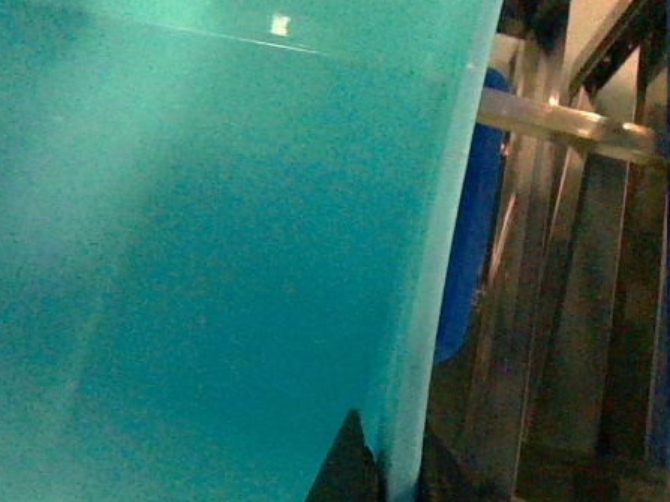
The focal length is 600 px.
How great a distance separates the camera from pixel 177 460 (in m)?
0.17

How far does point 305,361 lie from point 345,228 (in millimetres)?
47

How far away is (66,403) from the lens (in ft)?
0.60

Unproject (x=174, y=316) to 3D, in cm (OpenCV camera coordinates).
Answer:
(-5.2, 2.2, 19.5)

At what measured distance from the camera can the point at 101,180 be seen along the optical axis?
0.22 meters

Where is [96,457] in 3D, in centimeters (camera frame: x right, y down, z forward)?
(-7.1, 6.2, 17.5)

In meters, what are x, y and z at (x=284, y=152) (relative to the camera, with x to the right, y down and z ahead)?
(-0.018, -0.035, 0.216)

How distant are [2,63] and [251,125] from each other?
10.6cm

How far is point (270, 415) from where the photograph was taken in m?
0.18

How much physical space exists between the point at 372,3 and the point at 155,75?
0.285 ft

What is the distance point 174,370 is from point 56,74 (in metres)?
0.13

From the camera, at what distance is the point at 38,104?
23.1cm

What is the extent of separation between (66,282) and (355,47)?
130mm

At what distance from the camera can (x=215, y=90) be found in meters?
0.23

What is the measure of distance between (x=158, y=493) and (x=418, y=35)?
16.5 cm

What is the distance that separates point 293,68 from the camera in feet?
0.75

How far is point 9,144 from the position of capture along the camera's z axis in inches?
8.85

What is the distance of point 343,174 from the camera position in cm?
21.1
